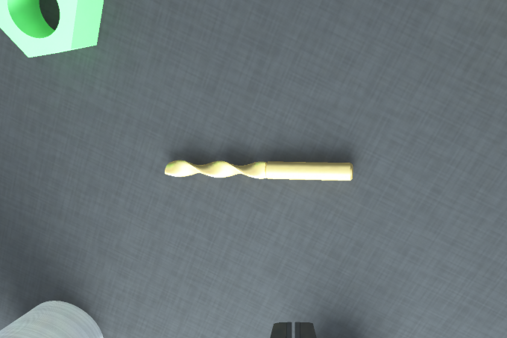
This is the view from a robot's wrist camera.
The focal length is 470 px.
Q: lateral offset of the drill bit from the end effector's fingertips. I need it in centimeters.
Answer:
1.3 cm left.
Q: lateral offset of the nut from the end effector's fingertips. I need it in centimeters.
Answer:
11.9 cm left.
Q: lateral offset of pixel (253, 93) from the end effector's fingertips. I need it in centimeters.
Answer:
1.9 cm left.
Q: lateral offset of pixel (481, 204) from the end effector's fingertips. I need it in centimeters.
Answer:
9.0 cm right.
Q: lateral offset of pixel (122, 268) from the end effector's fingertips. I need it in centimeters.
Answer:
10.1 cm left.
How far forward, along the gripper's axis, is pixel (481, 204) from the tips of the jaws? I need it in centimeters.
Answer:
8.5 cm.
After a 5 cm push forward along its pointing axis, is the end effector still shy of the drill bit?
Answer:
Yep.
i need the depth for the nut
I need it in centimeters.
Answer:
21.7 cm.
